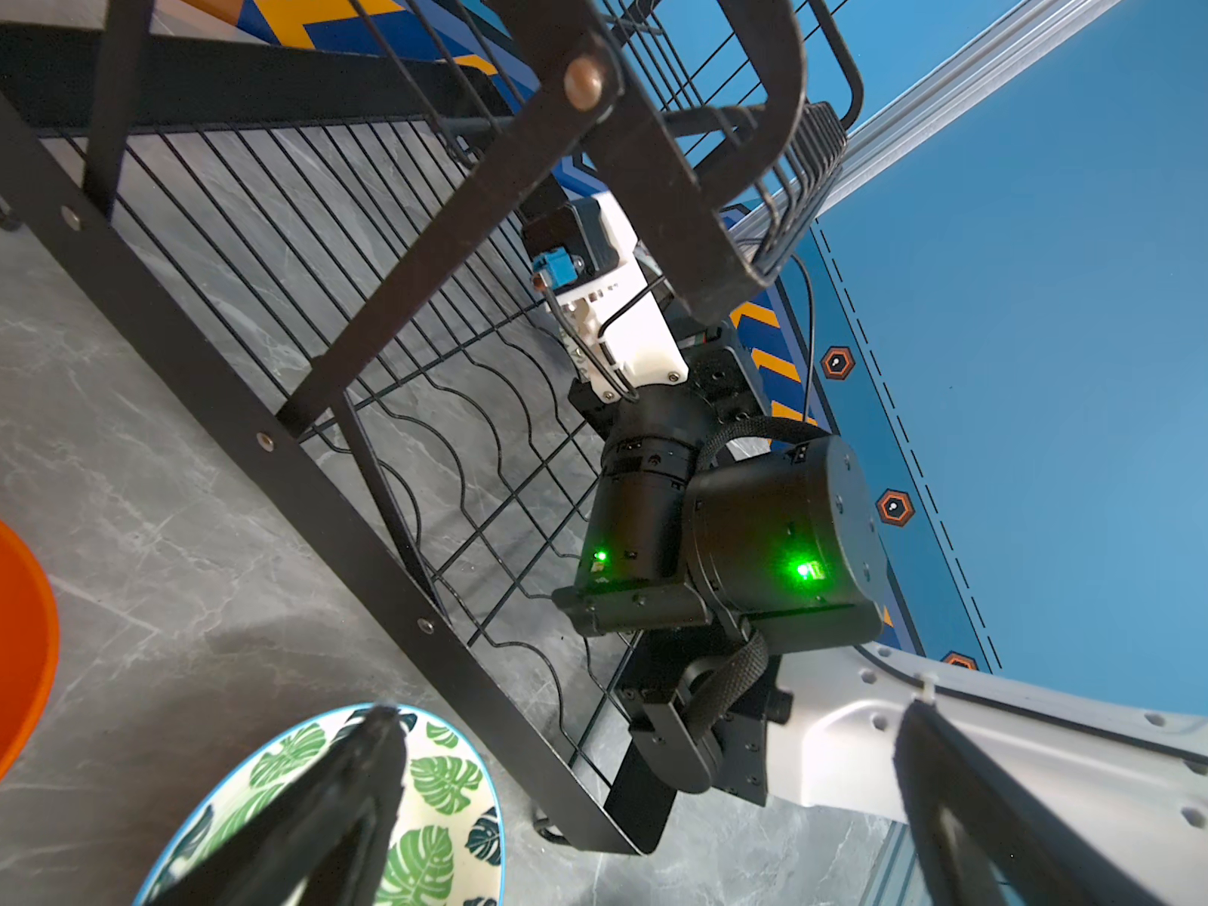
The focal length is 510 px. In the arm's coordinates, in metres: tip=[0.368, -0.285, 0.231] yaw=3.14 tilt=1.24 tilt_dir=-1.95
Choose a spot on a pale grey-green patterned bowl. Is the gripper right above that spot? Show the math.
Pale grey-green patterned bowl: pixel (443, 860)
Going straight down, the gripper lands at: (282, 781)
Offset right in the image ~ 0.063 m
Offset up in the image ~ -0.026 m
Image right, in the arm's axes = (cos(yaw), sin(yaw)) = (cos(3.14), sin(3.14)) = (-1.000, 0.002)
Image up, in the arm's axes = (-sin(yaw), cos(yaw)) = (-0.002, -1.000)
Move = offset right * image right + offset up * image up = 0.063 * (-1.000, 0.002) + (-0.026) * (-0.002, -1.000) = (-0.063, 0.026) m
Target = tip + move = (0.368, -0.285) + (-0.063, 0.026) = (0.305, -0.259) m
Distance to move = sqrt((-0.063)**2 + 0.026**2) = 0.068 m
Lined up (within 0.02 m)? 0.068 >= 0.02, so no
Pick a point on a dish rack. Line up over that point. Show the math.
Dish rack: pixel (292, 215)
Going straight down, the gripper lands at: (282, 781)
Offset right in the image ~ -0.095 m
Offset up in the image ~ 0.261 m
Image right, in the arm's axes = (cos(yaw), sin(yaw)) = (cos(3.14), sin(3.14)) = (-1.000, 0.002)
Image up, in the arm's axes = (-sin(yaw), cos(yaw)) = (-0.002, -1.000)
Move = offset right * image right + offset up * image up = -0.095 * (-1.000, 0.002) + 0.261 * (-0.002, -1.000) = (0.094, -0.261) m
Target = tip + move = (0.368, -0.285) + (0.094, -0.261) = (0.462, -0.546) m
Distance to move = sqrt(0.094**2 + (-0.261)**2) = 0.277 m
Lined up already (within 0.02 m)? 0.277 >= 0.02, so no
